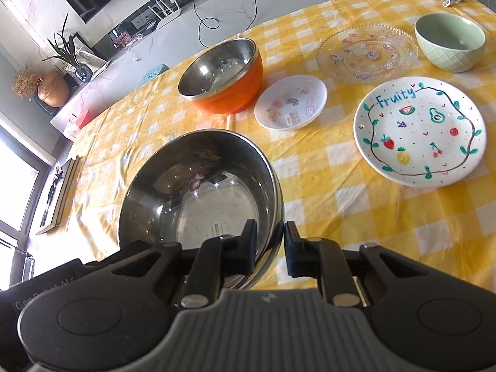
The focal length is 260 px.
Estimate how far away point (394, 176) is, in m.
0.205
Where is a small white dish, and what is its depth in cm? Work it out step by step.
Location: (291, 103)
Edge pixels: (255, 118), (326, 88)
Size in the image = √((326 − 255)² + (118 − 88)²) = 77 px
True size ≈ 9.3 cm
Distance = focal length × true size / size in the image = 260 × 9.3 / 77 = 31.4 cm
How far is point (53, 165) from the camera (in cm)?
186.0
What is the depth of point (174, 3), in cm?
135.1
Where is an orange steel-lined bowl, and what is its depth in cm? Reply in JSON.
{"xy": [234, 64], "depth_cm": 35.0}
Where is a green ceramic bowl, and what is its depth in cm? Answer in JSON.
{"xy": [450, 40], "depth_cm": 24.9}
